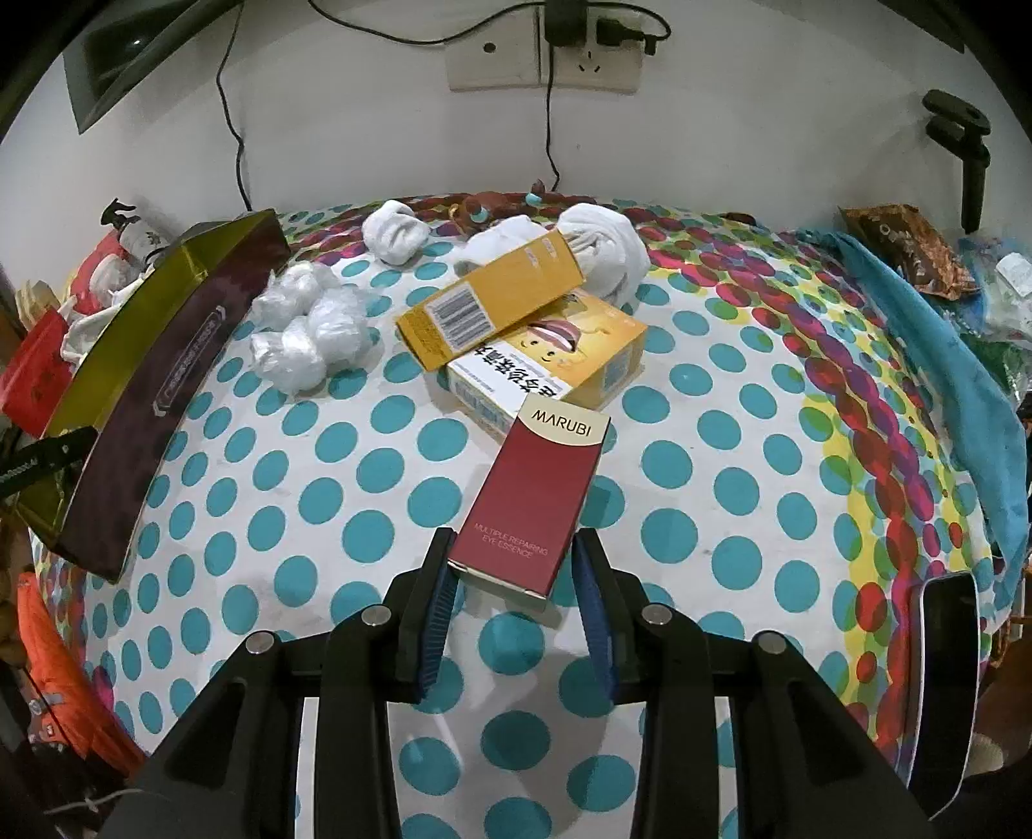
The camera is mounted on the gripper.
(1) I need the width of the red MARUBI box located at 535,496. No need to be exact.
Solution: From the image, the width of the red MARUBI box located at 535,496 is estimated at 3cm.
(2) what depth is the red MARUBI box located at 535,496 at
No need to be exact.
Solution: The red MARUBI box located at 535,496 is at a depth of 11cm.
